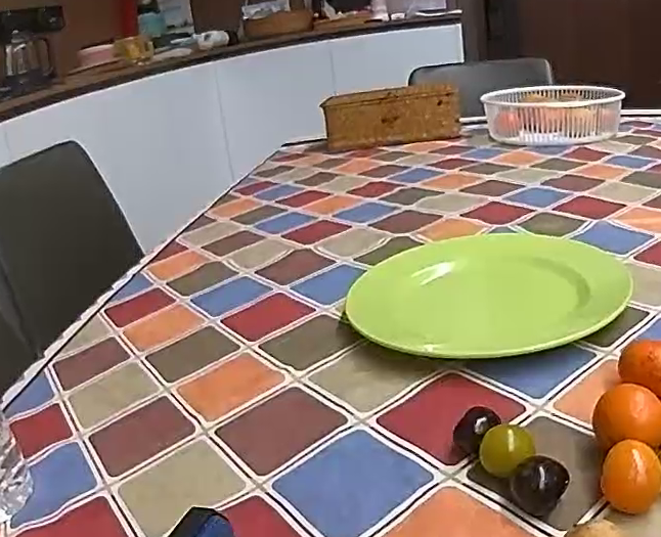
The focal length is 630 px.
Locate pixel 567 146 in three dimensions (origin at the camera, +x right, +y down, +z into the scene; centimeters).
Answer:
(37.9, -20.7, 96.9)

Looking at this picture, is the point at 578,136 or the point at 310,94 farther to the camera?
the point at 310,94

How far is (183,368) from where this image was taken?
48.5cm

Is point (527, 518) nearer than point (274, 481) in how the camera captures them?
Yes

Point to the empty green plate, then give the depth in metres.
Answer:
(488, 294), 0.492 metres

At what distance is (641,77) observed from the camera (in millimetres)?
2361

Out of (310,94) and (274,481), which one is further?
(310,94)

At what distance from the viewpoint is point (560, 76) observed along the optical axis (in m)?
2.437

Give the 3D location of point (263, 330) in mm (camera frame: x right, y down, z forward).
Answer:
(-56, 50, 517)

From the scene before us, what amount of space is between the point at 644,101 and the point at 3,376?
2527mm

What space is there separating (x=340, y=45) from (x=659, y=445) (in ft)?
6.745

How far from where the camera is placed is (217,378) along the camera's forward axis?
1.503ft

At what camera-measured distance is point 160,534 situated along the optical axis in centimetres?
31.1

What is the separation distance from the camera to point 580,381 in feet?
1.184

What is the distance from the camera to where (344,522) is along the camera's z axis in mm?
294

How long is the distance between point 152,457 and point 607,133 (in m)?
0.938

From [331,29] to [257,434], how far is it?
2.012m

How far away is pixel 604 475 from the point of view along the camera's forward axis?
0.256 meters
